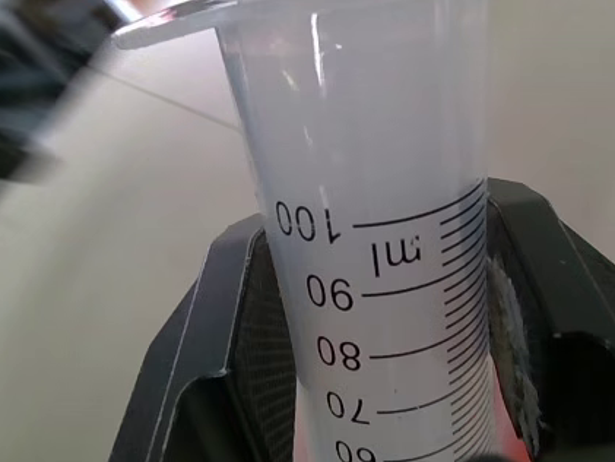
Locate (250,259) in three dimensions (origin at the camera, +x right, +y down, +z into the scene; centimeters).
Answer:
(-0.8, 0.4, 7.9)

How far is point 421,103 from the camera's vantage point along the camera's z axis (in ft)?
0.22

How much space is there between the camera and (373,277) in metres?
0.07

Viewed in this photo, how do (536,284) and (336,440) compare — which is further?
(336,440)

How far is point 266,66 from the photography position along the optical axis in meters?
0.07

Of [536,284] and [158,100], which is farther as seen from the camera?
[158,100]

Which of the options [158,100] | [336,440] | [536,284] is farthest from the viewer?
[158,100]

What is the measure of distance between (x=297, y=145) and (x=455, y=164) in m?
0.02

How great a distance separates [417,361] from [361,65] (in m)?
0.04

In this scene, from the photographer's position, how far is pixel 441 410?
0.286 ft

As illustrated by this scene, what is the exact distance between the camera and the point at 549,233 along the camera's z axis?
7.1cm

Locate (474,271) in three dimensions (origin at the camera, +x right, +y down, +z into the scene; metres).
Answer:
(0.023, 0.006, 0.080)

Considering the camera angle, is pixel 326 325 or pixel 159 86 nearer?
pixel 326 325

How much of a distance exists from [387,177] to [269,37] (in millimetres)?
22

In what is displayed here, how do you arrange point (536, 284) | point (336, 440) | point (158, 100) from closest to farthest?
point (536, 284)
point (336, 440)
point (158, 100)

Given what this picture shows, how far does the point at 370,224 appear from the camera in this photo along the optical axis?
0.07 meters

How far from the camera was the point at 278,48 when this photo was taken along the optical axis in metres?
0.07

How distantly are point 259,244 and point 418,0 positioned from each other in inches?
1.54

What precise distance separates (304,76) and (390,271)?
0.03m

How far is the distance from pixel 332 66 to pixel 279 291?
0.04 metres

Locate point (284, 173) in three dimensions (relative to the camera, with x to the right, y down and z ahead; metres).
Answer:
(-0.003, -0.007, 0.073)

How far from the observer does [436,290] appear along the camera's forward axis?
0.251 feet

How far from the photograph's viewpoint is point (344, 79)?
0.07 m
